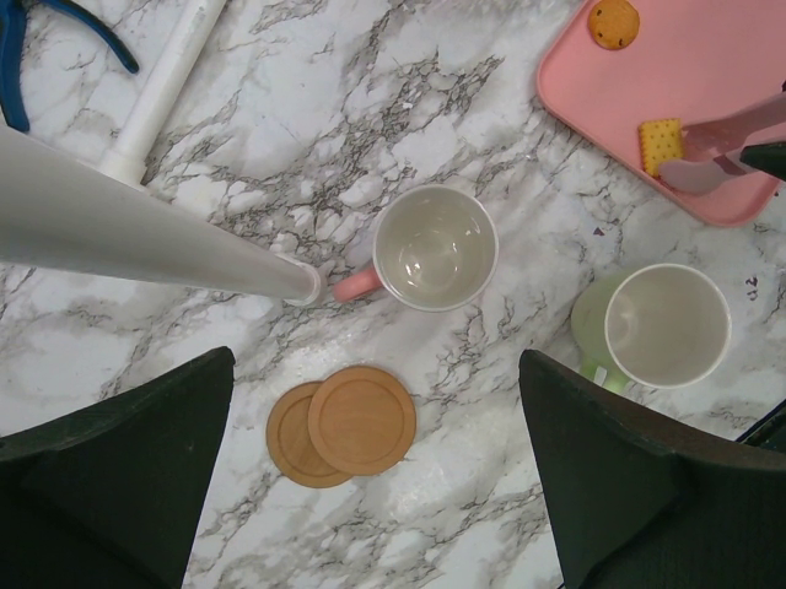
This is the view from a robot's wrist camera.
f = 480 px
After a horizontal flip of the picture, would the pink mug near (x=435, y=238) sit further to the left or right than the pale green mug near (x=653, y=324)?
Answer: Right
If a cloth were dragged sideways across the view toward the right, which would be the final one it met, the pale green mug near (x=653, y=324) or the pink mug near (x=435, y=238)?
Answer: The pale green mug
